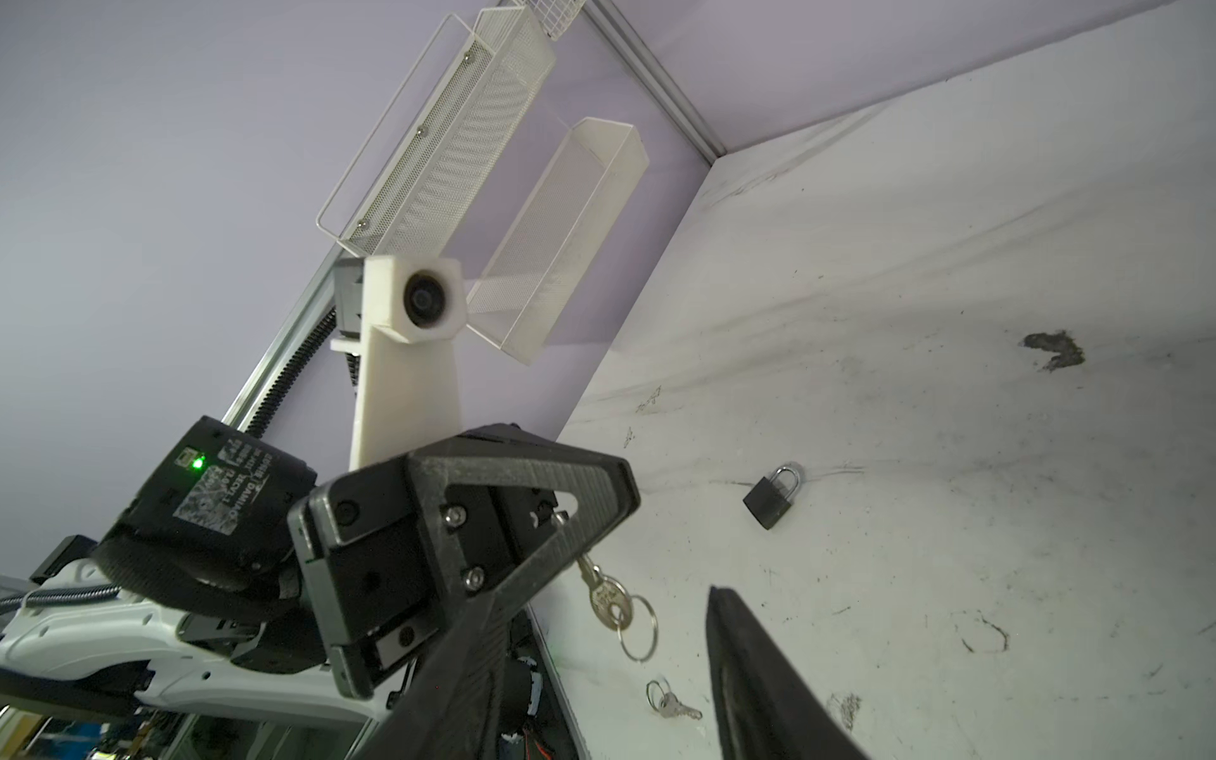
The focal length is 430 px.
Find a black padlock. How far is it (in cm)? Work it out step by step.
Pixel: (770, 497)
Endpoints: (754, 517), (797, 467)
Size in pixels = √((797 − 754)² + (517 − 467)²) = 66 px
Physical size ≈ 5.4 cm
Distance = focal length × physical size / size in pixels = 430 × 5.4 / 66 = 35.2 cm
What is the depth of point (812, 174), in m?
0.526
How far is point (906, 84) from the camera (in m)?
0.493
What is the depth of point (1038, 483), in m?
0.243
